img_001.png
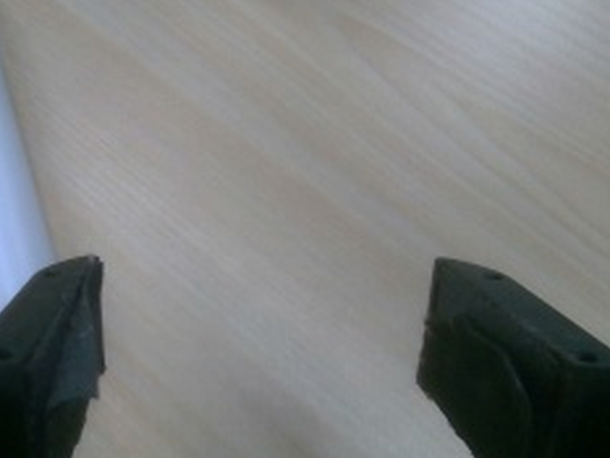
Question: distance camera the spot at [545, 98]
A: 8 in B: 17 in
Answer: A

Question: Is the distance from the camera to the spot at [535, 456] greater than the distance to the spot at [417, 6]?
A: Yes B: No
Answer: B

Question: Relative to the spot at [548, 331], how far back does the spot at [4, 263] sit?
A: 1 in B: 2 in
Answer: B

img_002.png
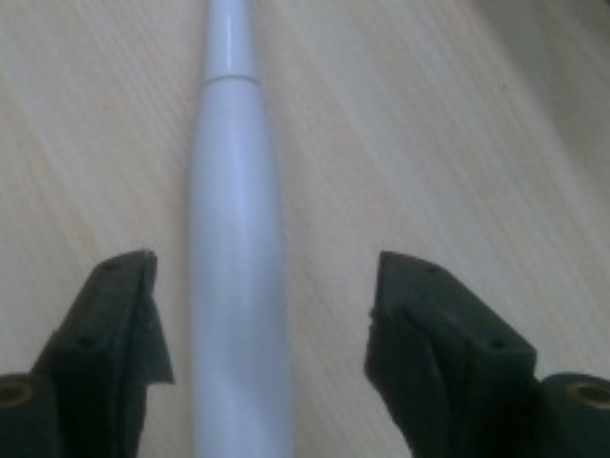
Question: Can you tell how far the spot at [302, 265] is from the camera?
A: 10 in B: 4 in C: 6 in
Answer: C

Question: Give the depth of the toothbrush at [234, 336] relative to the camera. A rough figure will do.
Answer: 5 in

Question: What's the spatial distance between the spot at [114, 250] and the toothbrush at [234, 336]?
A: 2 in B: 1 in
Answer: A

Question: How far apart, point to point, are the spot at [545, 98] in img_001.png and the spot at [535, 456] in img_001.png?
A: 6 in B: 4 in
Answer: A

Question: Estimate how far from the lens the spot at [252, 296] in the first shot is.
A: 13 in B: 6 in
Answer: B

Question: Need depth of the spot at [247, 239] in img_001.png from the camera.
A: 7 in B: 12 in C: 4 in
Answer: A

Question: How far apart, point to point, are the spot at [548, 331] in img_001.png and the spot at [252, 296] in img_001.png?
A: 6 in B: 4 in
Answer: B

